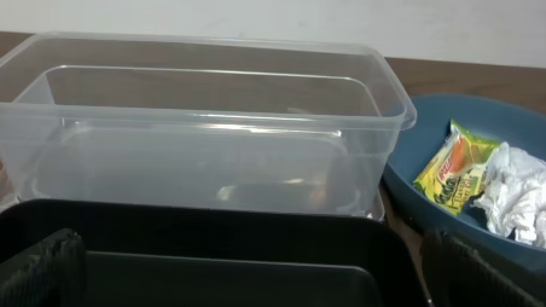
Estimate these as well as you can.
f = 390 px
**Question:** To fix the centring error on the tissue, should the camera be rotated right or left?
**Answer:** Right

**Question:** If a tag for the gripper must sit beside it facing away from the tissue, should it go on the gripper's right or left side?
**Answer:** Left

